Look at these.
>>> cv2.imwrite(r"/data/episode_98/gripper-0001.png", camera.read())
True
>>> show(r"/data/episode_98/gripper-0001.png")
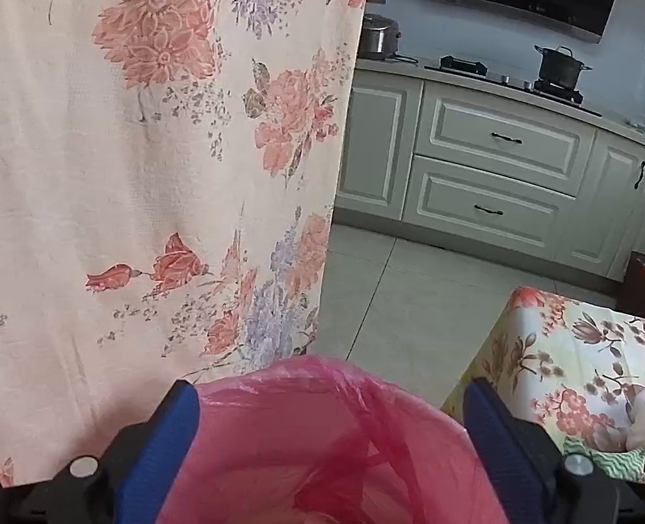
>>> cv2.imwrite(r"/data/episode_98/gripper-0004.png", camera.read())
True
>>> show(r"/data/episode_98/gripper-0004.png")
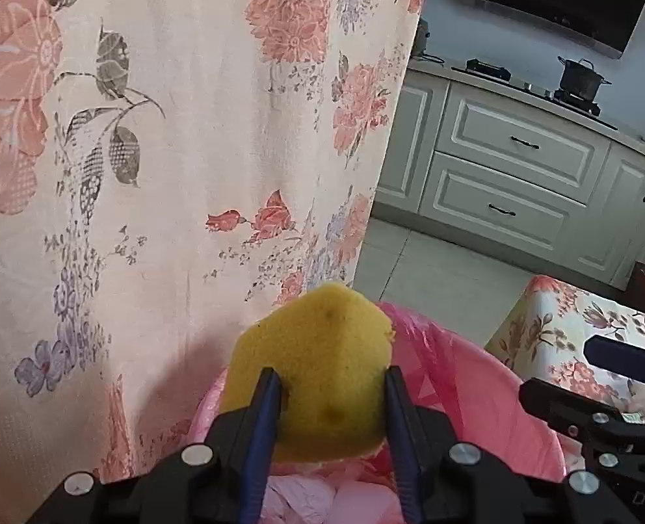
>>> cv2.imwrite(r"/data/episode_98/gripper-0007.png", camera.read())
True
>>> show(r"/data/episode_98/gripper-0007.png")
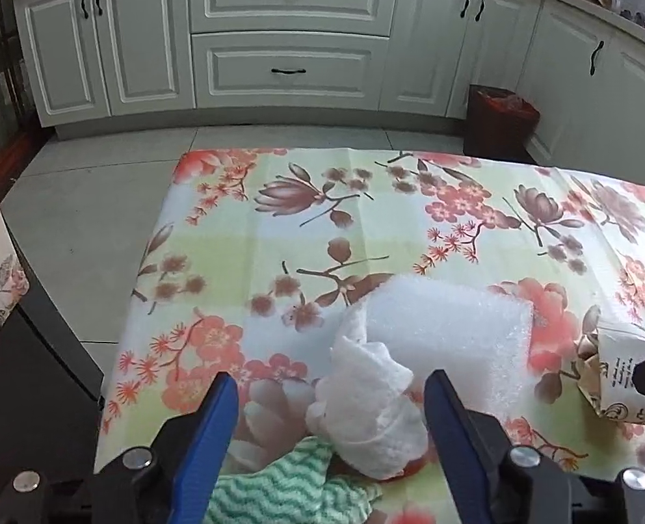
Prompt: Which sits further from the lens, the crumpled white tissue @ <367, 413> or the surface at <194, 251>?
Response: the surface at <194, 251>

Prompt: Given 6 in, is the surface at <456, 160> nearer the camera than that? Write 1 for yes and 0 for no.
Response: 0

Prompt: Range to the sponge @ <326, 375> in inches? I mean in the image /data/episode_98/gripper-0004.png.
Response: 4.2 in

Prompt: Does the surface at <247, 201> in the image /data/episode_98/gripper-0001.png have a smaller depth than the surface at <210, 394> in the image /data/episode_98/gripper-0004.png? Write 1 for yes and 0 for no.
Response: 0

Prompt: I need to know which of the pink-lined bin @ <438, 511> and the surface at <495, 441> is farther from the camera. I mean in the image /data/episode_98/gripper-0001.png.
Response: the pink-lined bin @ <438, 511>

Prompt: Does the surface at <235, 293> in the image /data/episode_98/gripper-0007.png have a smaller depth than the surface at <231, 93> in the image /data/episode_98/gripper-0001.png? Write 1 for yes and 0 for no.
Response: 1

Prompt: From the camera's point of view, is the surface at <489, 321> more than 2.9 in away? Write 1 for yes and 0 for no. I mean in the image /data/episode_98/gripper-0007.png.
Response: 1

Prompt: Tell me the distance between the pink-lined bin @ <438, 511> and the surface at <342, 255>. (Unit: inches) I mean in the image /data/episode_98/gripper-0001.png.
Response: 57.8 in

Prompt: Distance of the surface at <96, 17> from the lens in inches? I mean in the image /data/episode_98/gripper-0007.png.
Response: 44.1 in

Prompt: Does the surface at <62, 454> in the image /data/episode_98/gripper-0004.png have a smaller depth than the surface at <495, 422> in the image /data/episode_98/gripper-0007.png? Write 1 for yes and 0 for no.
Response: 0

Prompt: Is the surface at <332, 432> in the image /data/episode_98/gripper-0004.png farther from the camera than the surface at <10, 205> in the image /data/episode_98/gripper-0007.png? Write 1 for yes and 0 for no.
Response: 0

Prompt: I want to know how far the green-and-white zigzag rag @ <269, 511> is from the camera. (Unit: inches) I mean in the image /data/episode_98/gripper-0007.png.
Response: 4.9 in

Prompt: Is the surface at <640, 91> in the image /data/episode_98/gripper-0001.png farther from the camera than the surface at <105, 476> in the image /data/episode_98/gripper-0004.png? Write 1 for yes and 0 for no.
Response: 1

